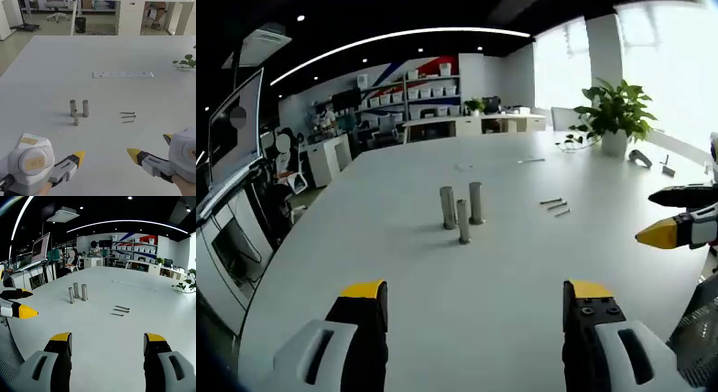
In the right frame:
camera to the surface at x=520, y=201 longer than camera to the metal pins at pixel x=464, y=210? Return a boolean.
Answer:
True
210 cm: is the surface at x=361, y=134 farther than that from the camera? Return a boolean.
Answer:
True
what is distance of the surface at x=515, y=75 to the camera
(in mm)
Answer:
About 4430 mm.
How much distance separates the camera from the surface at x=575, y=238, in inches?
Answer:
About 9.5 in.
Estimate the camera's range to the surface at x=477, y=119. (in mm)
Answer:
About 2787 mm.
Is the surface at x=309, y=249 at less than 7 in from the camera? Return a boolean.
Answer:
False
